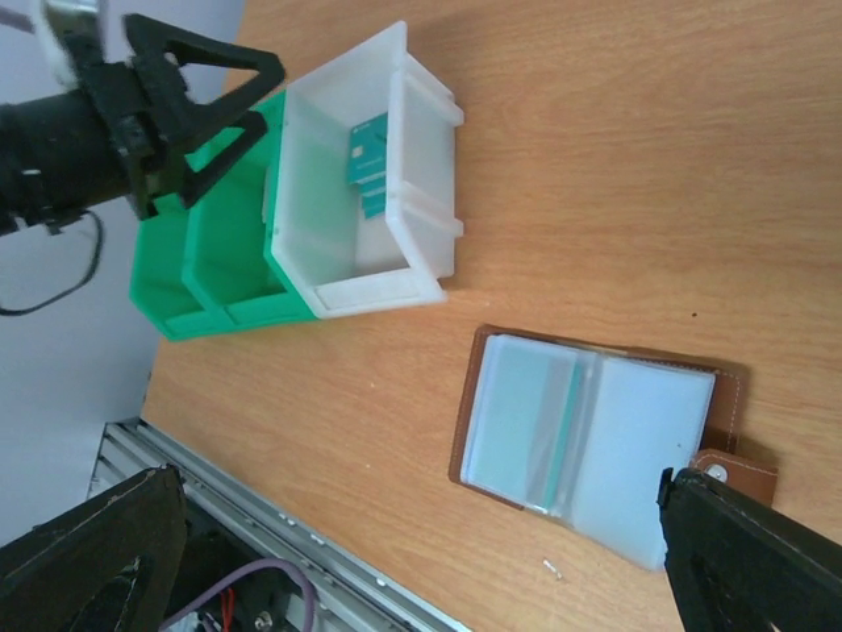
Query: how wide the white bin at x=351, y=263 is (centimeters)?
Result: approx. 13.0 centimeters
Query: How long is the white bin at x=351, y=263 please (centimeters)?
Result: approx. 18.7 centimeters
